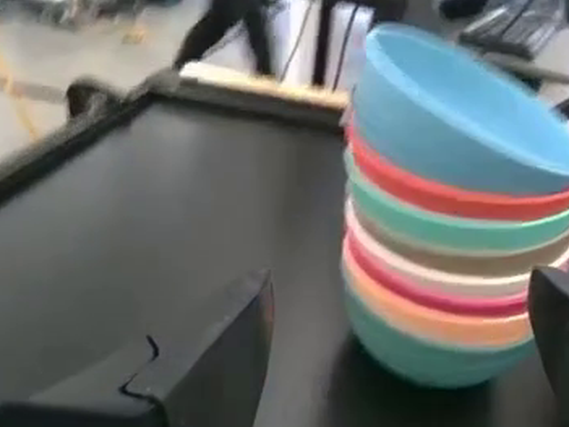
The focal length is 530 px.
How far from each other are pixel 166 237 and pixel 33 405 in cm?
47.0

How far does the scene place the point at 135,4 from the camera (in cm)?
485.7

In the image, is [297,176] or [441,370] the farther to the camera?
[297,176]

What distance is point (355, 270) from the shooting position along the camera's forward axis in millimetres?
333

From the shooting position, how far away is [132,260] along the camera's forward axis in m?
0.47

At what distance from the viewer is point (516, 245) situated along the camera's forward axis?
0.26 m

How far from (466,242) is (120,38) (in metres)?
4.24

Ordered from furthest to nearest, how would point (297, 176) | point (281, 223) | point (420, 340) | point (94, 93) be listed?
point (94, 93)
point (297, 176)
point (281, 223)
point (420, 340)

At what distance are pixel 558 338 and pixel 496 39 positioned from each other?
105.3cm

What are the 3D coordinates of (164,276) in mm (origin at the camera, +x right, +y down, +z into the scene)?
(-98, 53, 457)

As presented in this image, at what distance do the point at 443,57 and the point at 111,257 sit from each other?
0.32 metres

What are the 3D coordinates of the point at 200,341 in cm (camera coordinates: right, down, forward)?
(-1.1, 1.8, 7.5)

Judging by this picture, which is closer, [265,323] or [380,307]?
[265,323]

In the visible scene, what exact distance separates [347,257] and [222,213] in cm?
22.8

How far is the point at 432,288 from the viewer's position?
291mm

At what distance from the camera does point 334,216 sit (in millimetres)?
553

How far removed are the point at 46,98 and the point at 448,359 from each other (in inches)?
121.76

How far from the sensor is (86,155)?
2.058ft

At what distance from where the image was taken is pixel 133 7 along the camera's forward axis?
15.830ft

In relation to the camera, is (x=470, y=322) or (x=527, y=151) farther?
(x=527, y=151)

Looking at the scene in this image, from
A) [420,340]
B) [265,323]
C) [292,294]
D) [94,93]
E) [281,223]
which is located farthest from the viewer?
[94,93]

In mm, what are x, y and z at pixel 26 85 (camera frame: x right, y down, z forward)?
(-1423, -718, 3127)

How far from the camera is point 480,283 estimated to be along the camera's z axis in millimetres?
279
